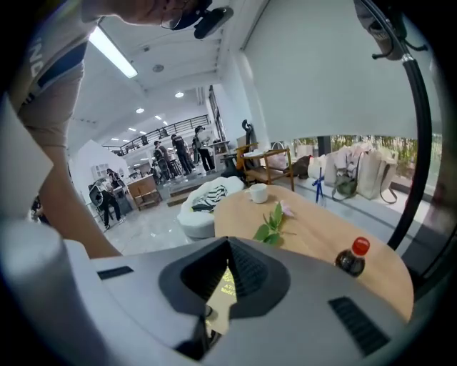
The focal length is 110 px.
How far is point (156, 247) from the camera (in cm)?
104.1
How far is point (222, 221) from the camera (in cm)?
51.6
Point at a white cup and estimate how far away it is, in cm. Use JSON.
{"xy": [258, 194], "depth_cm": 57.5}
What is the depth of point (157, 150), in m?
3.314
